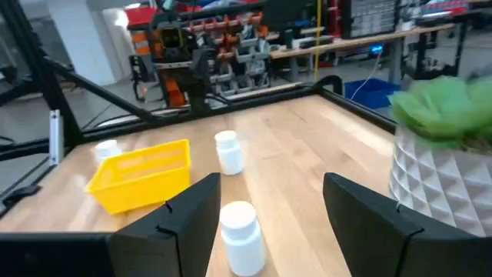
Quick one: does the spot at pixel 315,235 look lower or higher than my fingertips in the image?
lower
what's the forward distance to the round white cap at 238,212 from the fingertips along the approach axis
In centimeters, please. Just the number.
11
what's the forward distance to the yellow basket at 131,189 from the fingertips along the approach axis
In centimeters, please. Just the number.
22
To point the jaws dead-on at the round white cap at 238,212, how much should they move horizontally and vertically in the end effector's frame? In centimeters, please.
2 to the left, 10 down
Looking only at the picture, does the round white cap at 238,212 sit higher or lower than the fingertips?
lower
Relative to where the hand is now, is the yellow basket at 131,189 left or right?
left
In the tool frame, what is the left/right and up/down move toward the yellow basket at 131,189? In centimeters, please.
18 to the left, 14 down
